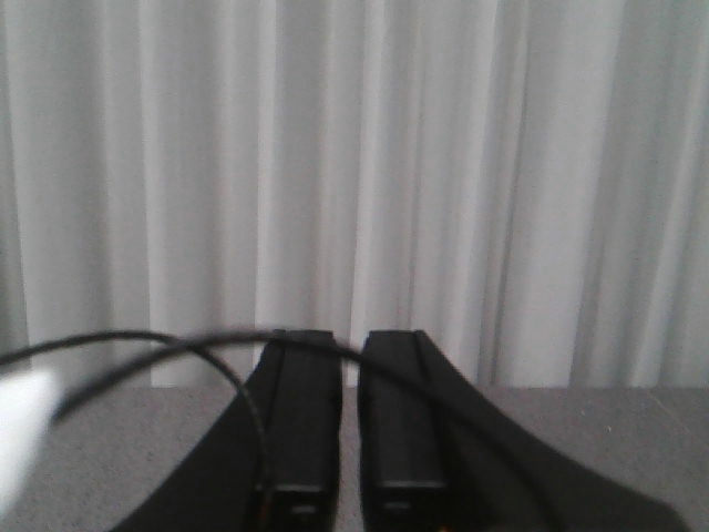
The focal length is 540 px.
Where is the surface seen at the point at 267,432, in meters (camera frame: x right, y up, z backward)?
(-0.013, -0.028, -0.079)

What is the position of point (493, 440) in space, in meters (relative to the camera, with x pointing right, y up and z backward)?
(0.018, -0.026, -0.072)

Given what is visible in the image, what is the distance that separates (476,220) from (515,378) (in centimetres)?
24.5

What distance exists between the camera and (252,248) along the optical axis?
709 millimetres

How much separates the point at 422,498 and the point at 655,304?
75.4 centimetres

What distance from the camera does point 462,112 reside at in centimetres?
65.9

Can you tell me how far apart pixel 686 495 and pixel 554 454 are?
0.620 meters

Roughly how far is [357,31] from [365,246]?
10.23 inches

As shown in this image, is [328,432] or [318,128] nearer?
[328,432]

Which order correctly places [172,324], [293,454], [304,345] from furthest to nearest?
[172,324] → [304,345] → [293,454]

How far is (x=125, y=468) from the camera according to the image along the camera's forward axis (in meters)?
0.567

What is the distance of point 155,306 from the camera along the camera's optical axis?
0.700 metres

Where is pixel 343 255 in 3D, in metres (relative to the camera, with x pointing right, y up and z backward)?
(-0.015, -0.019, -0.712)

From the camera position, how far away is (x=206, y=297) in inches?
28.34

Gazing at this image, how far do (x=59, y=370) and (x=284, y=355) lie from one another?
0.744 m

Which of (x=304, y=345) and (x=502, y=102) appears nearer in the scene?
(x=304, y=345)

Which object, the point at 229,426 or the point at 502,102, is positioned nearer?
the point at 229,426

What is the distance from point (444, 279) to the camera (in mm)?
715

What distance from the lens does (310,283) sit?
0.723m

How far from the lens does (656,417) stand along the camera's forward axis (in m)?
0.695

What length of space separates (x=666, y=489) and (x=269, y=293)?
0.491 m

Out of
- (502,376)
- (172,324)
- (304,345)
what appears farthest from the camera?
(502,376)

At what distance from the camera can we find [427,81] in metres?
0.661
